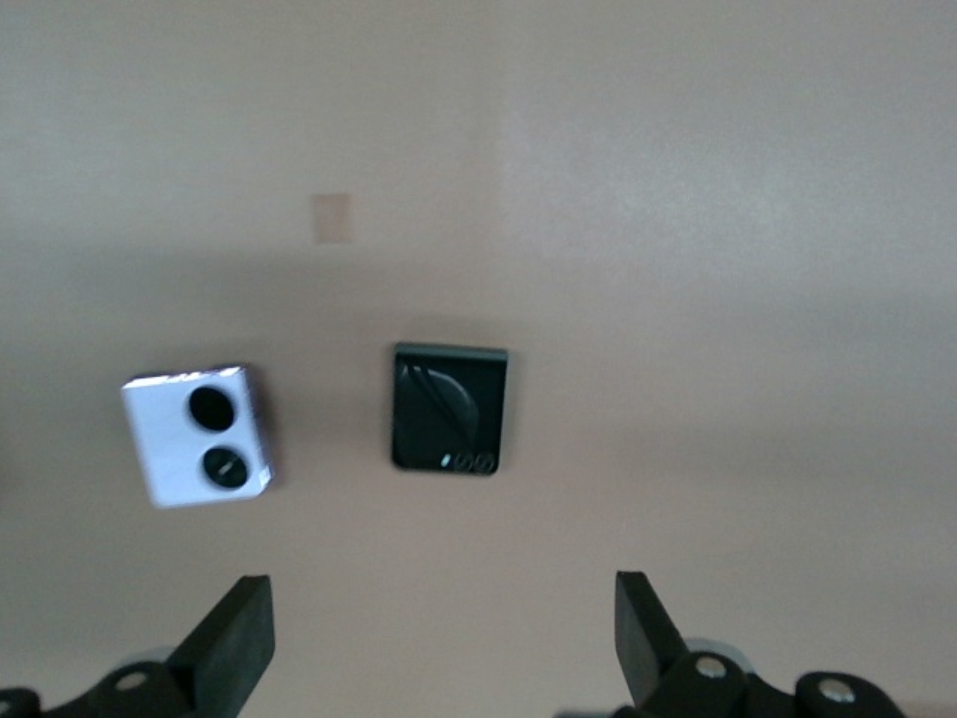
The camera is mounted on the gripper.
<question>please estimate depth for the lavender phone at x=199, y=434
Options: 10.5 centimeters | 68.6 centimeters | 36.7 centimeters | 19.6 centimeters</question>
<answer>36.7 centimeters</answer>
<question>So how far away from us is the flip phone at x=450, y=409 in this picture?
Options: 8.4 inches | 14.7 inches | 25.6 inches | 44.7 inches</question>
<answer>14.7 inches</answer>
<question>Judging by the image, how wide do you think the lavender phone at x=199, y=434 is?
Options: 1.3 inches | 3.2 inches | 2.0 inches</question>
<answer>3.2 inches</answer>
